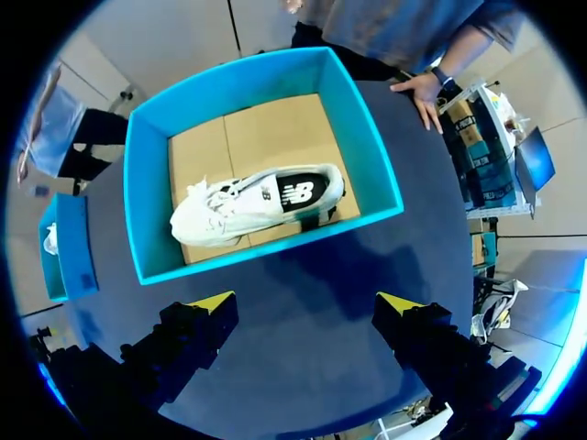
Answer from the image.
The spot at pixel (x=253, y=67) is at a depth of 0.231 metres.
Checking the spot at pixel (x=194, y=253) against the spot at pixel (x=451, y=137), the farther from the camera turns out to be the spot at pixel (x=451, y=137).
The camera sees the spot at pixel (x=370, y=240) at a depth of 0.359 metres.
The spot at pixel (x=362, y=371) has a depth from the camera of 0.349 metres.
Judging by eye, the spot at pixel (x=361, y=101) is 0.222 metres from the camera.
Measured in 3D, the distance from the spot at pixel (x=362, y=371) to the spot at pixel (x=451, y=137) is 1.384 metres.
